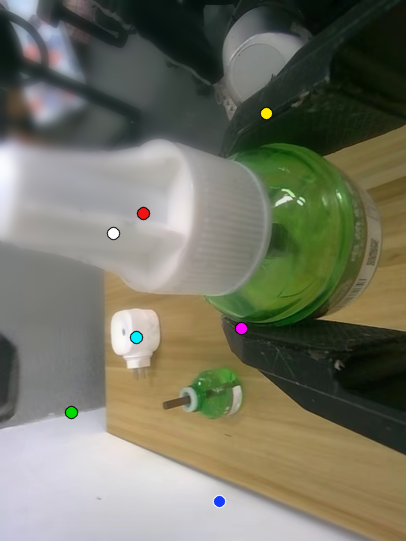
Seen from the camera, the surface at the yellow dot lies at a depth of 3 inches.
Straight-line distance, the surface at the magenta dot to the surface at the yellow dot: 2 inches.
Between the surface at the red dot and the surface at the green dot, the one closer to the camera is the surface at the red dot.
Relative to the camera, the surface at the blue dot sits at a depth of 12 inches.
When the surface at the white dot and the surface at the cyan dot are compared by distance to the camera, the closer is the surface at the white dot.
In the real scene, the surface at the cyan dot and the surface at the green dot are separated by 13 inches, point to point.
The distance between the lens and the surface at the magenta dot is 3 inches.
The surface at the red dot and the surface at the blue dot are 13 inches apart.
